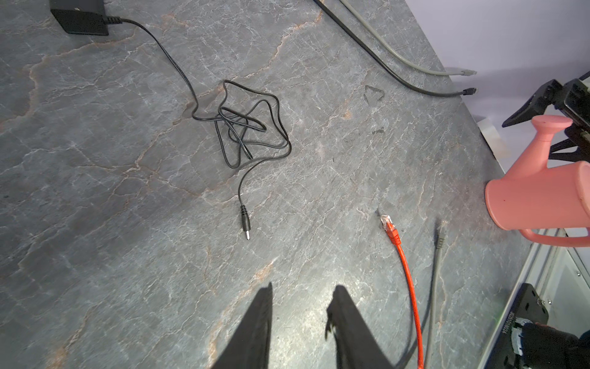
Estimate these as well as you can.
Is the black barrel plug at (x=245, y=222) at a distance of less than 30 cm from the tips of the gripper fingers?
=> yep
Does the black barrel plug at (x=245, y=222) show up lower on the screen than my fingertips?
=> nope
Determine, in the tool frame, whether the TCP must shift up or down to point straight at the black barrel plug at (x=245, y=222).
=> down
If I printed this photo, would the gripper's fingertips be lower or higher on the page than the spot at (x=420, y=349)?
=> higher
